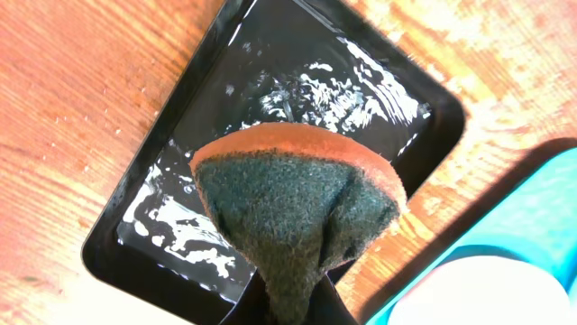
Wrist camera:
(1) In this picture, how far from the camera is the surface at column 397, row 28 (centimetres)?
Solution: 22.5 centimeters
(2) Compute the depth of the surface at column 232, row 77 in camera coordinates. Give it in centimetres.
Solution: 22.5 centimeters
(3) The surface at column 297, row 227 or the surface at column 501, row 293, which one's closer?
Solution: The surface at column 297, row 227
